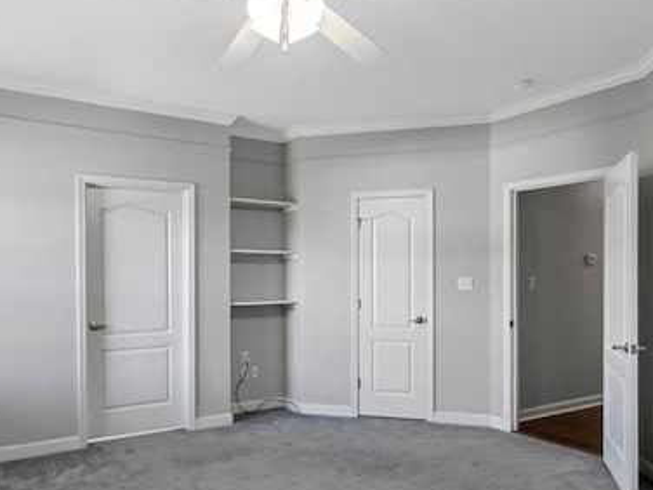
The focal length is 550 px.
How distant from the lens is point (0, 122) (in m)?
3.63

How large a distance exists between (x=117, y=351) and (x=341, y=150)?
260 cm

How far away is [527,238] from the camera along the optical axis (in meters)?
5.20

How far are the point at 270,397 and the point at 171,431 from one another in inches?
43.5

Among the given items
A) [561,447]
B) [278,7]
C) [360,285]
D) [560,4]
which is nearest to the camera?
[278,7]

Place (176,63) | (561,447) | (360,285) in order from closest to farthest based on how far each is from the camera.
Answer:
(176,63) < (561,447) < (360,285)

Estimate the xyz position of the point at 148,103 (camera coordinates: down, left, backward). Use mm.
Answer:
(-1088, 1382, -4209)

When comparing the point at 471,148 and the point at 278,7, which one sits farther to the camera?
the point at 471,148

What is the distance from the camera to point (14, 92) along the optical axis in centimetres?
369

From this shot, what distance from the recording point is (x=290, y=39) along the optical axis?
2214mm

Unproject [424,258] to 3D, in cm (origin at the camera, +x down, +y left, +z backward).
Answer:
(12, -84, -490)

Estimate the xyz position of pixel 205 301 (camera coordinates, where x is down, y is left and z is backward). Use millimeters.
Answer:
(474, 1018, -4516)

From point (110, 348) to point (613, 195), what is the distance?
365 cm

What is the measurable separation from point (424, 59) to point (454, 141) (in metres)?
1.43

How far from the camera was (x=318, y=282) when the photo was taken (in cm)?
504

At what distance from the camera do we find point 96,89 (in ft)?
12.8

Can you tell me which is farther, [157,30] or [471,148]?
[471,148]

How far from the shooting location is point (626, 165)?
339 cm

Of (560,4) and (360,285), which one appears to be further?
(360,285)

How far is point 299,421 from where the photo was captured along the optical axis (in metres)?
4.73

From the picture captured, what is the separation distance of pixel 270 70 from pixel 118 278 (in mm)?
1932

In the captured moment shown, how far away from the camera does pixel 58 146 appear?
12.7 ft

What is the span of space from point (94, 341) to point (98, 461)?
89 centimetres
